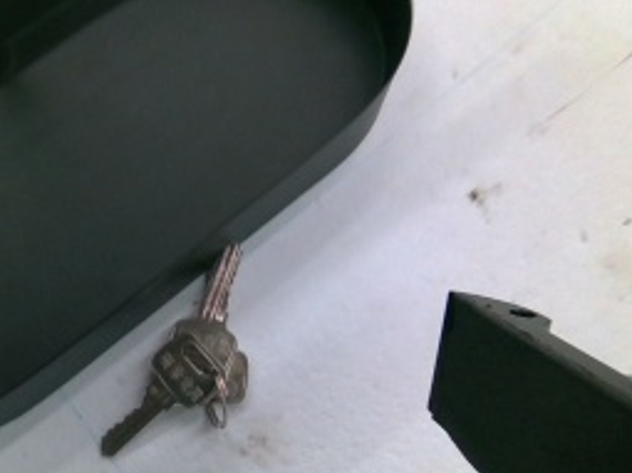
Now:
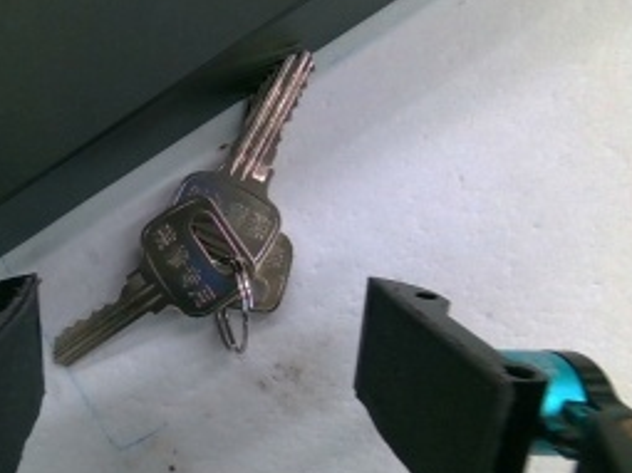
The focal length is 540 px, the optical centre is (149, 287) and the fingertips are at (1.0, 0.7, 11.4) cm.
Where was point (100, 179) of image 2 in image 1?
[122, 330]
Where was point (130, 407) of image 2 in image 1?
out of view
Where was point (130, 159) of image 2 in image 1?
[138, 317]
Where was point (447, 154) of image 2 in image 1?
[331, 293]
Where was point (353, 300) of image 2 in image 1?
[292, 387]
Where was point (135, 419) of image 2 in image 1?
out of view
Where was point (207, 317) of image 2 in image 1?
[200, 409]
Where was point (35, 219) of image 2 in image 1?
[84, 358]
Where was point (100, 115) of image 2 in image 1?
[115, 291]
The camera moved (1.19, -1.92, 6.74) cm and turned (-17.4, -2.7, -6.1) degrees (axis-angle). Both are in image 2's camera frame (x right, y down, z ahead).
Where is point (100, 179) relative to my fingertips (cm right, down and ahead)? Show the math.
Same point in image 1: (122, 330)
Lens distortion: small
With the camera's turn undone = (122, 330) rotated by (17.4, 2.7, 6.1) degrees = (152, 162)
Disparity in x = 152 - 100 = 52 px
Pixels from centre = 152 - 149 = 3 px
Depth = (focal length * move right - pixels from centre * move ahead) / disparity = (540 * 1.19 - 3 * 6.74) / 52 = (642.6 - 20.22) / 52 = 622.38 / 52 = 12.0 cm
Right of the camera = (x - centre x) * depth / focal length = (100 - 149) * 12.0 / 540 = -1.1 cm
Down from the camera = (y - centre y) * depth / focal length = (179 - 287) * 12.0 / 540 = -2.4 cm
From the fingertips = (right, down, depth) - fingertips = (-1.1, -2.4, 12.0) - (1.0, 0.7, 11.4) = (-2.1, -3.1, 0.6) cm
Would closing now pinch that exact spot? no
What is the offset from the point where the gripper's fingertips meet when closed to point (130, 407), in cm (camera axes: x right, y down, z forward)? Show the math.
Same point in image 1: out of view, so can't triangulate
Estimated depth: about 12.4 cm
Right of the camera = (x - centre x) * depth / focal length = (130 - 149) * 12.4 / 540 = -0.4 cm
Down from the camera = (y - centre y) * depth / focal length = (407 - 287) * 12.4 / 540 = 2.8 cm
From the fingertips = (right, down, depth) - fingertips = (-0.4, 2.8, 12.4) - (1.0, 0.7, 11.4) = (-1.4, 2.1, 1.0) cm
Would closing now pinch that exact spot? no
